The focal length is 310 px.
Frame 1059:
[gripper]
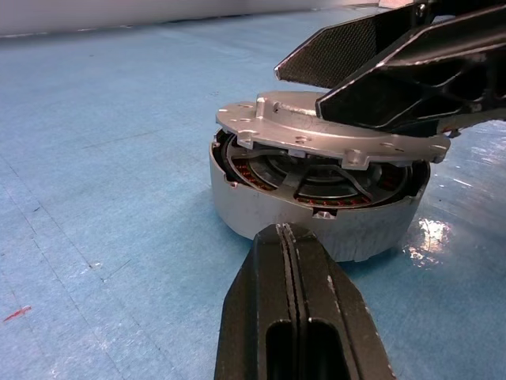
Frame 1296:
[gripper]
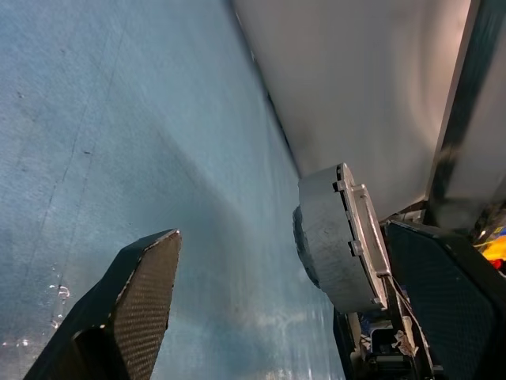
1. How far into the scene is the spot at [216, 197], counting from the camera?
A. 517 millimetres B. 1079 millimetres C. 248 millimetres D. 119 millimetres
C
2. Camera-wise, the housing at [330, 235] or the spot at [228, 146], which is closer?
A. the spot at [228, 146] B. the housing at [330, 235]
B
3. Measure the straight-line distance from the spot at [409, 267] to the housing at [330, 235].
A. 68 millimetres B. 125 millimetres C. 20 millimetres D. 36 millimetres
D
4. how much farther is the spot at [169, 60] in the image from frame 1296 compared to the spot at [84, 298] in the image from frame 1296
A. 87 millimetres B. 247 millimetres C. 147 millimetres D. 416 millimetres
C
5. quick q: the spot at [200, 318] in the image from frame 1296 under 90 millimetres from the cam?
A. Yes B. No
B
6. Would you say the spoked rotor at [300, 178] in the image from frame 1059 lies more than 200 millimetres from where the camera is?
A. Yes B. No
B
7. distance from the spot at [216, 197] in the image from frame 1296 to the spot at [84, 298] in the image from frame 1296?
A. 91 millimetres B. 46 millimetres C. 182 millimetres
C
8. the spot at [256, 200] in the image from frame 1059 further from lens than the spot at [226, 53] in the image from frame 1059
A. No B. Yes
A
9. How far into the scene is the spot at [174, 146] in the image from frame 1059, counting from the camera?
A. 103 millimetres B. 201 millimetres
B
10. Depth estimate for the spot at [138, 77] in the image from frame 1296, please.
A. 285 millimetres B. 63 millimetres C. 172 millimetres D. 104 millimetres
C
